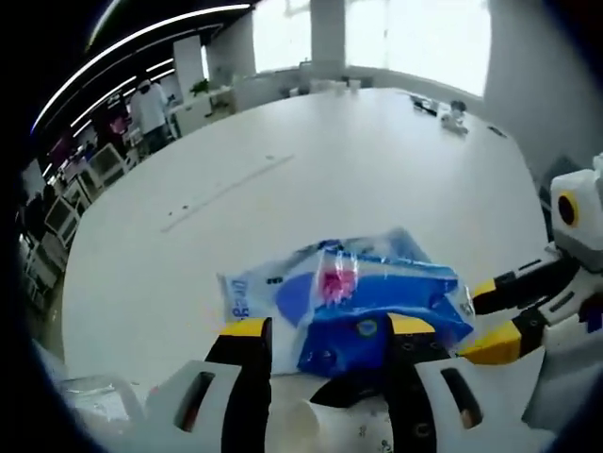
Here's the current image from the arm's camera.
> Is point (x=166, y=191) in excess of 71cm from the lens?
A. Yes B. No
B
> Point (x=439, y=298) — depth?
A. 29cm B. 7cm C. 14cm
C
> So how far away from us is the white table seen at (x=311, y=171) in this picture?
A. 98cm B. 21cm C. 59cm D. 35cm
D
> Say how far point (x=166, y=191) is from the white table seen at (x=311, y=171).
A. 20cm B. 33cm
B
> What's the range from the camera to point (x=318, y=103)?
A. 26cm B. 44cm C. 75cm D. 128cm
C
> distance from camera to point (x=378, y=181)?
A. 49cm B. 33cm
B
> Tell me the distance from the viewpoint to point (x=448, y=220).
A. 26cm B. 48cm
A
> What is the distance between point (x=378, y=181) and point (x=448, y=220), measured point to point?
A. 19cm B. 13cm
B
